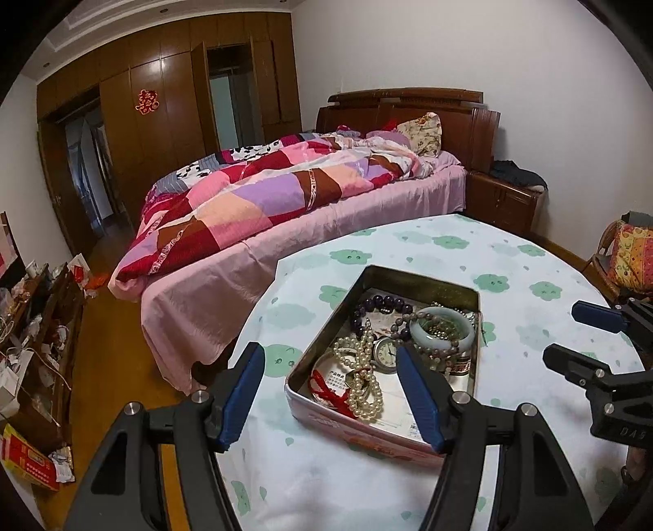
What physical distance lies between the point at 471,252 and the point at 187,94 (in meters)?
3.36

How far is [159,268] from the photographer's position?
2.200 ft

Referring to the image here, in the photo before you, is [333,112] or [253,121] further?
[253,121]

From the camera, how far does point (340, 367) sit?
9.64 inches

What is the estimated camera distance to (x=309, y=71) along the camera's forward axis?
2.48 m

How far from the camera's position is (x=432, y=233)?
44.8cm

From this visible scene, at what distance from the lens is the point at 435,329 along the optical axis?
0.885 ft

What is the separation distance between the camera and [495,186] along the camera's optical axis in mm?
1278

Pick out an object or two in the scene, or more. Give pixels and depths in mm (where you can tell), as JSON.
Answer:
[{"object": "pearl strand", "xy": [361, 378]}, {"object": "pale green bangle", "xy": [443, 333]}, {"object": "small watch", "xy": [386, 351], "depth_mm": 244}, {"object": "red cord", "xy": [327, 392]}]

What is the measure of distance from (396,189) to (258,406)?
1174mm

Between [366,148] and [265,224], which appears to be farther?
[366,148]

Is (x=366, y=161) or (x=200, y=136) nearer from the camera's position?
(x=366, y=161)

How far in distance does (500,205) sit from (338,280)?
1.52 m

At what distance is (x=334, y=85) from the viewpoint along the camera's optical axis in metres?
2.34

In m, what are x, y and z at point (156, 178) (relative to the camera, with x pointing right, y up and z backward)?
(-2.072, 1.234, -2.310)

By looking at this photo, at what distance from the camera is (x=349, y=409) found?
0.648ft

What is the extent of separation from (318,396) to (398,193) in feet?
3.69

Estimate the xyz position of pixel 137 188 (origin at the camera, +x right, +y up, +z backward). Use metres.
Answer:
(-2.287, 1.111, -2.188)
